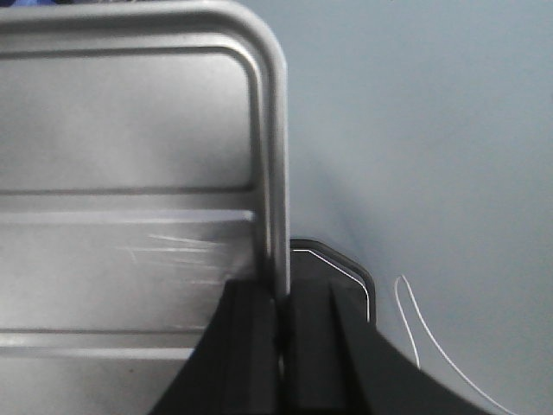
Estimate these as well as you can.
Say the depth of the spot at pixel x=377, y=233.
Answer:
95.2 cm.
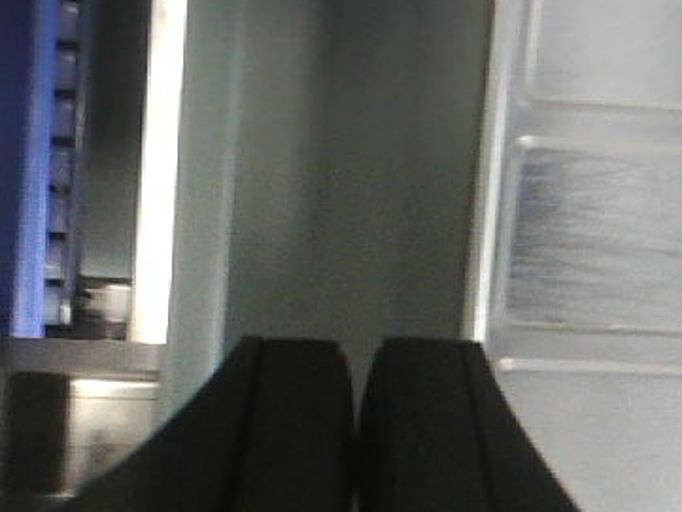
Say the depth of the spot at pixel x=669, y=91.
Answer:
19.0 cm.
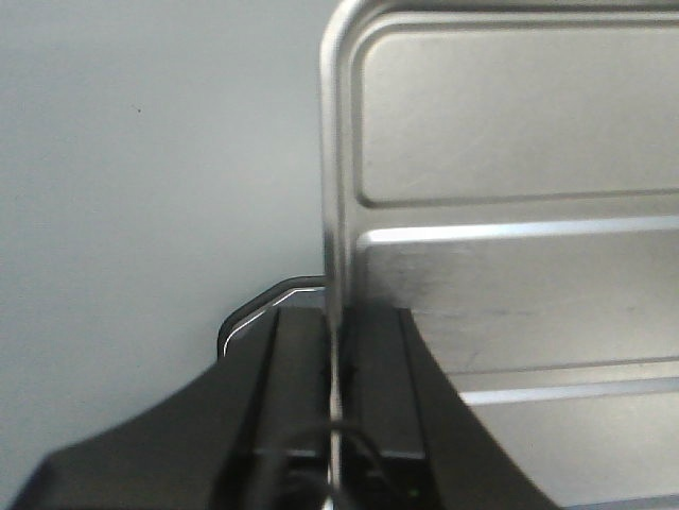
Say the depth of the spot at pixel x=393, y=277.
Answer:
13.1 cm.
